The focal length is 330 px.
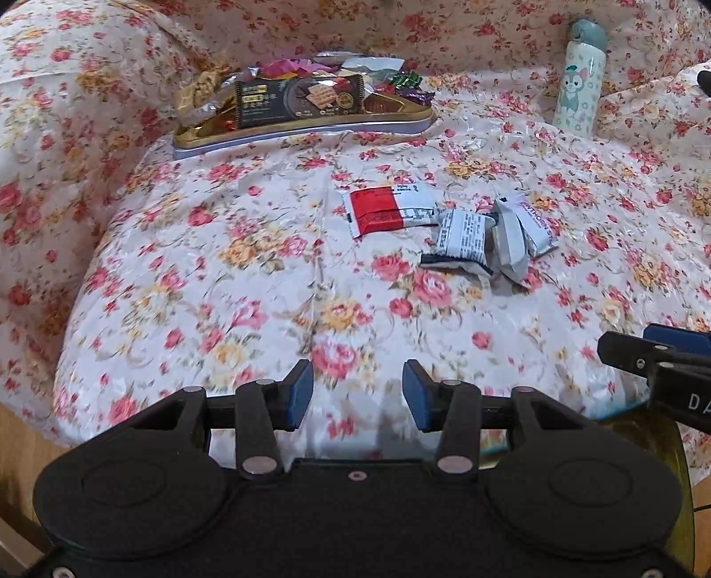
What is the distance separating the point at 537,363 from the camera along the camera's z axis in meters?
0.195

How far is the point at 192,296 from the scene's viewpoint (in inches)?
8.76

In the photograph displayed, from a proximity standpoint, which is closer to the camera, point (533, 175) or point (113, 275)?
point (113, 275)

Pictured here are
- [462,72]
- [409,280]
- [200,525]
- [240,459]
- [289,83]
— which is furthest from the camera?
[462,72]

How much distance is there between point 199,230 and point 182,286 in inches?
2.20

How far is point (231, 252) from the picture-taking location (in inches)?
9.75

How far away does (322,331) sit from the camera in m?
0.210

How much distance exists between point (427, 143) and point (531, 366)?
0.242m

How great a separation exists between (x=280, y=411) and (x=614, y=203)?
1.303 feet

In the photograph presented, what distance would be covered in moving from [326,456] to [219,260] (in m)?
0.164

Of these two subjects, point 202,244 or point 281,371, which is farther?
point 202,244

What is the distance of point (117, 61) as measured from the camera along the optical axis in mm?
231

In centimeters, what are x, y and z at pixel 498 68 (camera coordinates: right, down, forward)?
(21.8, -34.6, 40.0)

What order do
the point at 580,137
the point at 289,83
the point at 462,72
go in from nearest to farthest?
the point at 289,83 → the point at 580,137 → the point at 462,72

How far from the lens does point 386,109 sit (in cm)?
32.4

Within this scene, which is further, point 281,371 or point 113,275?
point 113,275

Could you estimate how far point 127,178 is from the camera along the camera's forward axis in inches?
12.54

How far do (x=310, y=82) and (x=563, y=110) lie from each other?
1.161 ft

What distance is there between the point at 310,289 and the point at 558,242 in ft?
0.708

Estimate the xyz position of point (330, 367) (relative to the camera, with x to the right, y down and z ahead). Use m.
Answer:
(-0.017, 0.047, 0.197)

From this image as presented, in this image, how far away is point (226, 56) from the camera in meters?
0.371

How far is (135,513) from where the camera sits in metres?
0.038

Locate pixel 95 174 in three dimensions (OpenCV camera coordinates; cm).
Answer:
(-28.8, -12.6, 25.9)
